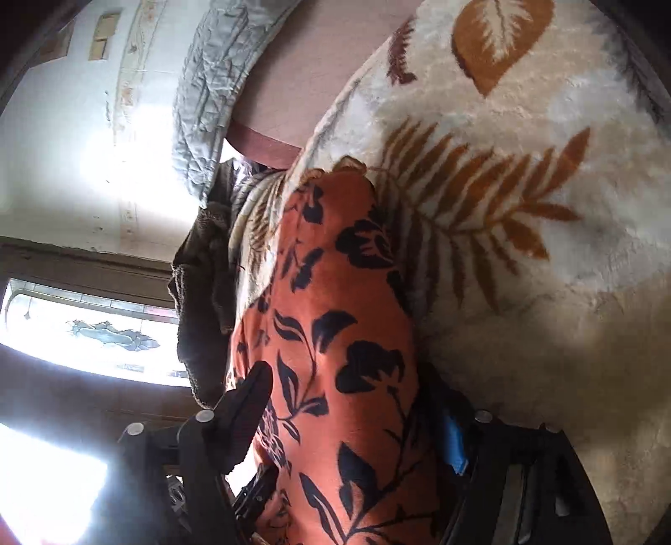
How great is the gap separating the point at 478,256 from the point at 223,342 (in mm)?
624

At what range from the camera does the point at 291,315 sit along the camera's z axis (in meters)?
0.139

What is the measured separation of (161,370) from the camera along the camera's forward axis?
913 millimetres

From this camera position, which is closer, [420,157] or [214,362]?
[420,157]

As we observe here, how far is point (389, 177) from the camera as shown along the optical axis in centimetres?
17.6

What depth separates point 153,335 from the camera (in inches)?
37.37

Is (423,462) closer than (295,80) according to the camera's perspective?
Yes

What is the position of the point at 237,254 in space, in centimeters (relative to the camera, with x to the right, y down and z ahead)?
(-24.1, -9.7, 57.3)

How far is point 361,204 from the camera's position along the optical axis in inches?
5.38

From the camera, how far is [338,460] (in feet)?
0.285

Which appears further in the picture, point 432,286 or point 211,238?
point 211,238

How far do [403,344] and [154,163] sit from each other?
1035mm

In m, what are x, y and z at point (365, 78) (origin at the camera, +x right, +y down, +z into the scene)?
(0.032, -0.276, 0.241)

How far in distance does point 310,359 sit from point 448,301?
0.074 meters

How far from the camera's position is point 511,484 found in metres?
0.065

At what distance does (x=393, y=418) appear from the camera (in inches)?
3.44

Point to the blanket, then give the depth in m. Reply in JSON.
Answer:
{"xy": [524, 209], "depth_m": 0.090}

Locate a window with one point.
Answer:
(84, 330)

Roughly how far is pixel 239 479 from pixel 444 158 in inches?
24.50
